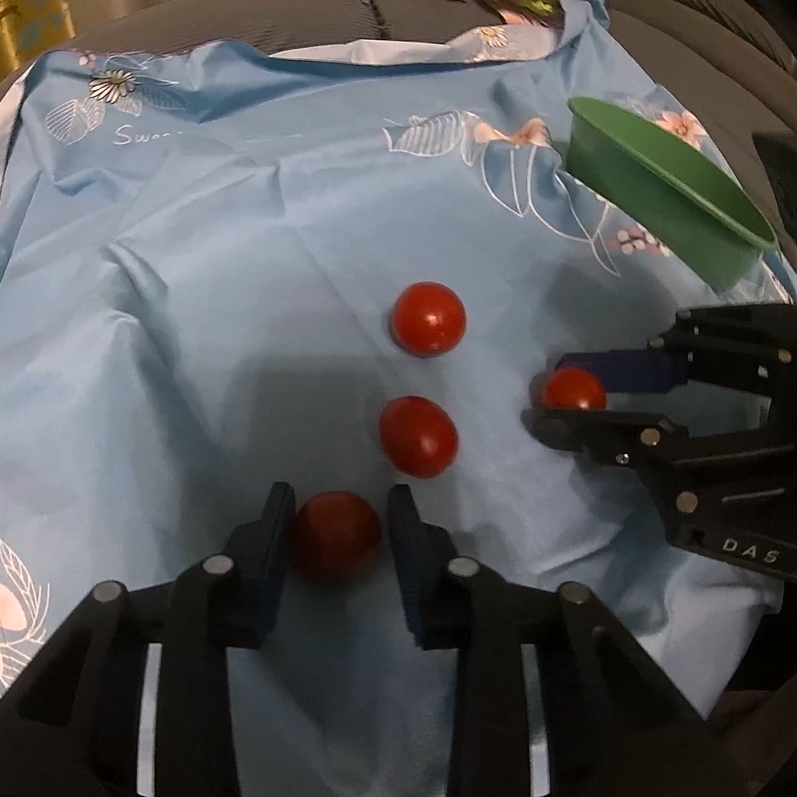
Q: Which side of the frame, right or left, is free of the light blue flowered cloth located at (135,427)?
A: right
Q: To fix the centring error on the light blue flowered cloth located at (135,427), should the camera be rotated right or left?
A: left
